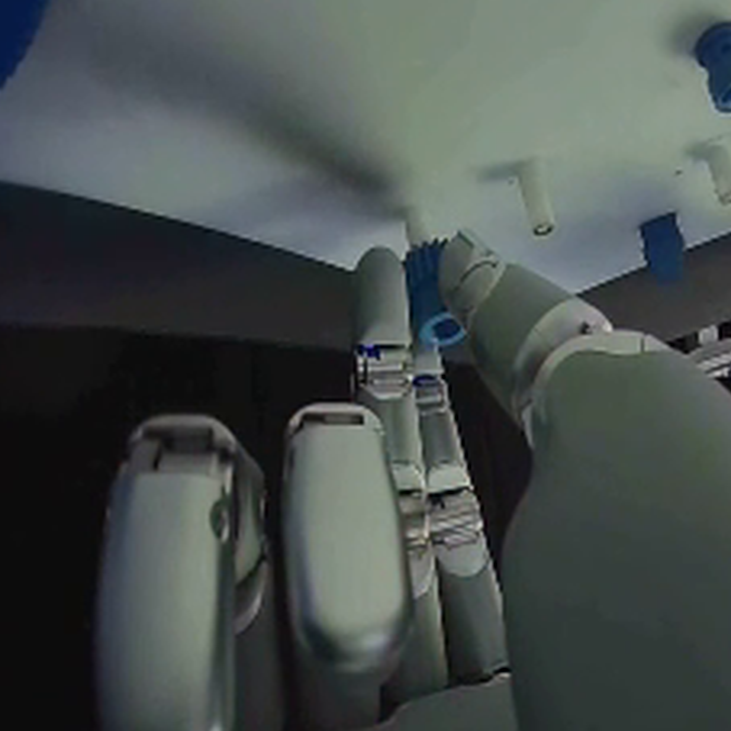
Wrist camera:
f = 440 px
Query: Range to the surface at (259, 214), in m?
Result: 0.133 meters
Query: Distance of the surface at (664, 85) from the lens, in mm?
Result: 95 millimeters
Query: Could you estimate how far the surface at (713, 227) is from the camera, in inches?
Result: 7.0 inches
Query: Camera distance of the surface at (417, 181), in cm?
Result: 13.3 centimeters
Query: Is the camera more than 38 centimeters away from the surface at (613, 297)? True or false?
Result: false
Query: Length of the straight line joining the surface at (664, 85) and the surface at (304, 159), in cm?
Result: 10.2 centimeters
